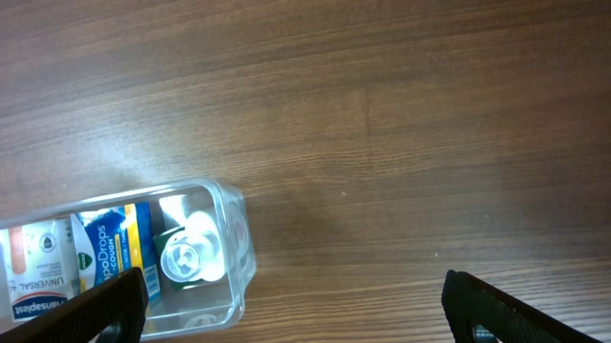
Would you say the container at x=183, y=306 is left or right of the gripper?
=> left
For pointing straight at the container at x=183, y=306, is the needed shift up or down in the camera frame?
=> down
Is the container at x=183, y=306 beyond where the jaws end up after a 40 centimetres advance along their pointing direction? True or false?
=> false
